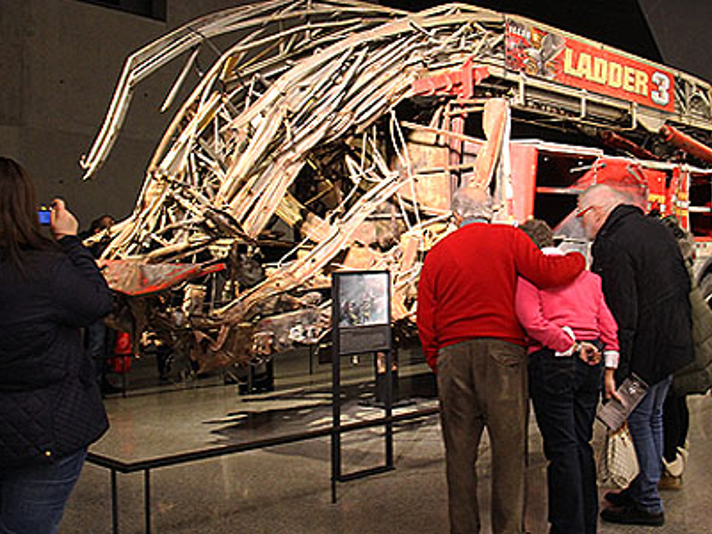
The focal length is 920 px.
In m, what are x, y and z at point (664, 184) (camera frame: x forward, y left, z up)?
(8.75, -2.99, 0.80)

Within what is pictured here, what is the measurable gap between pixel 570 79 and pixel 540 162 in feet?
2.67

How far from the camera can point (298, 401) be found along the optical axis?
8579 millimetres

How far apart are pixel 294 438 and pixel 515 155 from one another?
3.36 meters

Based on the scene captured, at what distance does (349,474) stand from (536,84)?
396cm

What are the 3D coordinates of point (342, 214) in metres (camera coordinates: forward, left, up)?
(7.76, 0.11, 0.44)

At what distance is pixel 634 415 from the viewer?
460 cm

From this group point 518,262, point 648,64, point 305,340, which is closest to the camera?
point 518,262

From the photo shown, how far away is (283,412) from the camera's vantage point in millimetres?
8076

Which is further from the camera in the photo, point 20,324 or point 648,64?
point 648,64

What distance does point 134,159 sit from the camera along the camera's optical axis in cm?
1135

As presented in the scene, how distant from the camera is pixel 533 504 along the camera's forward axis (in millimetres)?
5001

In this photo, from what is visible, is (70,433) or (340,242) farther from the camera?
(340,242)

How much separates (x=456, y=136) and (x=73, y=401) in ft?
15.7

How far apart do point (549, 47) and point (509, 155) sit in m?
1.52

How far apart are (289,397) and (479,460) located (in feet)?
10.1

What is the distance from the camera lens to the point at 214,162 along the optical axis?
283 inches

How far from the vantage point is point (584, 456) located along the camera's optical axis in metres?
4.08

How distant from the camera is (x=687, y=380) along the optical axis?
4835mm

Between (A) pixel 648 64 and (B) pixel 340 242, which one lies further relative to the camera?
(A) pixel 648 64

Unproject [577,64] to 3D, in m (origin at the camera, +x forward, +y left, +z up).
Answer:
(8.49, -2.07, 1.89)

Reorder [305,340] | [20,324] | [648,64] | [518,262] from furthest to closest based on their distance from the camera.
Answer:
[648,64]
[305,340]
[518,262]
[20,324]

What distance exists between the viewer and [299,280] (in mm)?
6610
